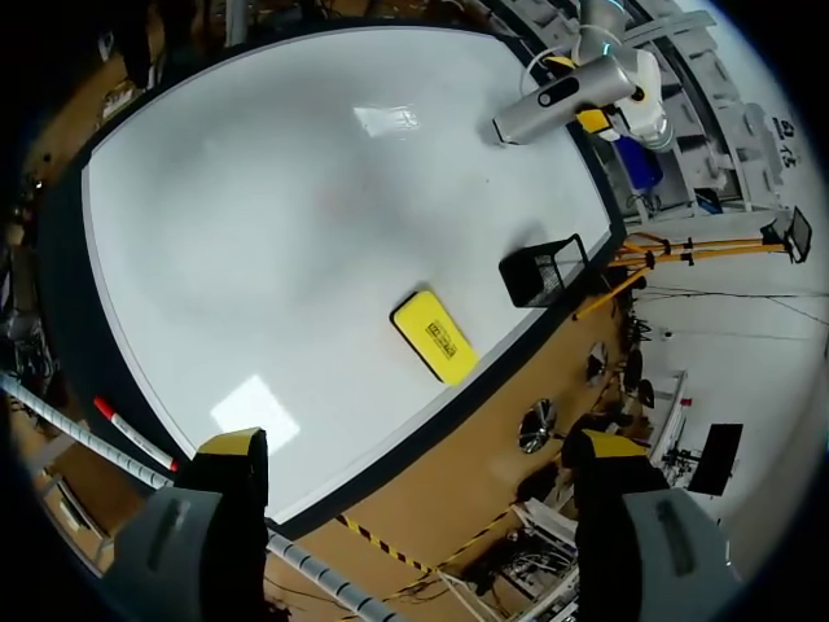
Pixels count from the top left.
the eraser located at column 434, row 337_width:
2.1 in
the board located at column 325, row 195/the basket located at column 543, row 272 farther from lens:
the basket
the eraser located at column 434, row 337 z distance from camera:
11.5 in
